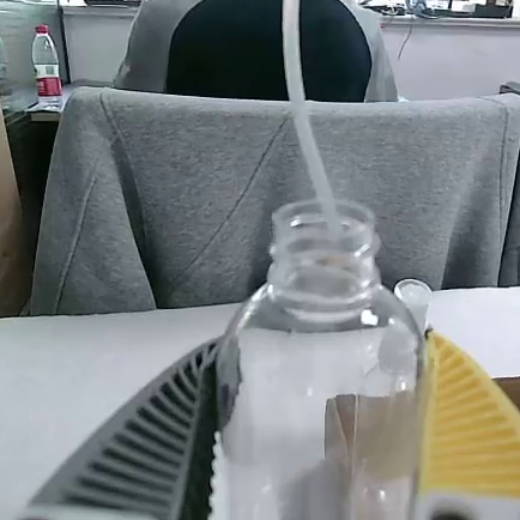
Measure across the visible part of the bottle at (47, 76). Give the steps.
Physical size ≈ 20.6 cm
Edge pixels: (41, 25), (51, 107)
Size in pixels = √((51 − 41)² + (107 − 25)²) = 83 px
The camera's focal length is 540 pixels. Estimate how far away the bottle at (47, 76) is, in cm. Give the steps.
Depth = focal length × physical size ÷ size in pixels = 540 × 20.6 ÷ 83 = 134.0 cm
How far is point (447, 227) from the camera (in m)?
0.552
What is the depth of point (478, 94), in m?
2.226
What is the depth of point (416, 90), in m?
2.189
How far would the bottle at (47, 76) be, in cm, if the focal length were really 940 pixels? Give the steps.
Depth = focal length × physical size ÷ size in pixels = 940 × 20.6 ÷ 83 = 233.3 cm
